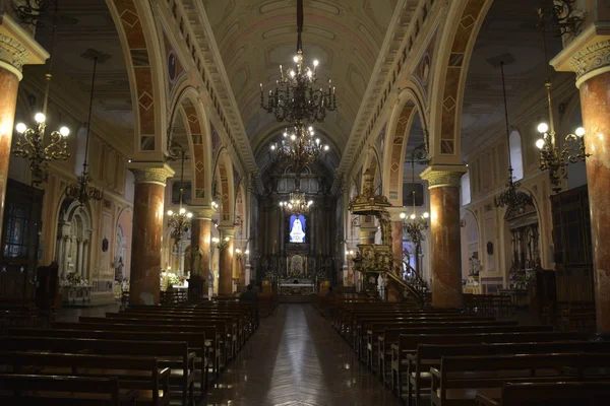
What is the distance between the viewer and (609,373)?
4430 millimetres

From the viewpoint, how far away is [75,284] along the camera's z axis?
17219 mm

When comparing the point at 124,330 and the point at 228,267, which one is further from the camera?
the point at 228,267

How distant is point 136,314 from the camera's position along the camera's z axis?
7551 millimetres

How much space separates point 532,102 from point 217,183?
510 inches

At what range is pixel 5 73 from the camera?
5.35m

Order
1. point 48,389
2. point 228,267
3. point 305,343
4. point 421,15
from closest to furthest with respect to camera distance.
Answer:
point 48,389 < point 305,343 < point 421,15 < point 228,267

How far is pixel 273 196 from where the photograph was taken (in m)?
39.2

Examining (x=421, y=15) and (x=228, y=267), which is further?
(x=228, y=267)

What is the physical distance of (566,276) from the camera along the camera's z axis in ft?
46.0

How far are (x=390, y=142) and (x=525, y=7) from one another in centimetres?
584

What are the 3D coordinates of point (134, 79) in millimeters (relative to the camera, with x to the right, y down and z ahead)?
(-3807, -2762, 10758)

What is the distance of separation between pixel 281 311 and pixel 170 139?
1067 cm

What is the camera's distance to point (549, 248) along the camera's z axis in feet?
51.4

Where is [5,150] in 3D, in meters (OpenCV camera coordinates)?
(-3.30, -0.58, 5.30)

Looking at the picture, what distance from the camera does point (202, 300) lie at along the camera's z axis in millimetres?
14758

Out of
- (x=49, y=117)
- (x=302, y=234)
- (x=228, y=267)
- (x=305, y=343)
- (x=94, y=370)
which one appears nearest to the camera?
(x=94, y=370)

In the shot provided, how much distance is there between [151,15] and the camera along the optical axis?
10000 mm

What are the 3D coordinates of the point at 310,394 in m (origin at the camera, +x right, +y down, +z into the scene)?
(0.06, 2.08, 5.22)

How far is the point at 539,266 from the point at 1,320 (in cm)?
1402

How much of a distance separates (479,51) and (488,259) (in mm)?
10078

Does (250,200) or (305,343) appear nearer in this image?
(305,343)

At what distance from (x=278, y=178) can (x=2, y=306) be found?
3015cm
